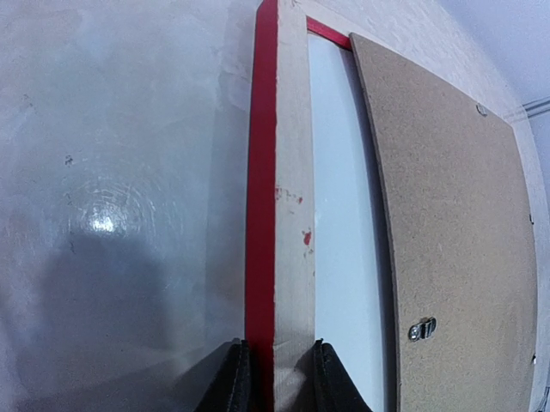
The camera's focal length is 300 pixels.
**Question:** Measured from the camera, is the surface at (245, 156) farther than the surface at (516, 100)? Write 1 for yes and 0 for no.
**Answer:** 0

**Question:** what is distance of the surface at (233, 299) to the camera
[millimetres]
**Answer:** 98mm

**Question:** Can you see whether the surface at (64, 99) or the surface at (488, 332) is farther from the camera?
**Answer:** The surface at (488, 332)

**Question:** Is the surface at (162, 43) less than 70mm out from the lens? Write 1 for yes and 0 for no.
**Answer:** 0

**Question:** What's the as-the-crow-flies distance from the surface at (488, 332) to the surface at (162, 43), in millimetres?
**Answer:** 276mm

**Question:** Length of the straight line joining the surface at (245, 156) and the surface at (211, 152), in millimetres?
**Answer:** 13mm

**Question:** What's the depth to the surface at (211, 152), in millimetres?
**Answer:** 103mm

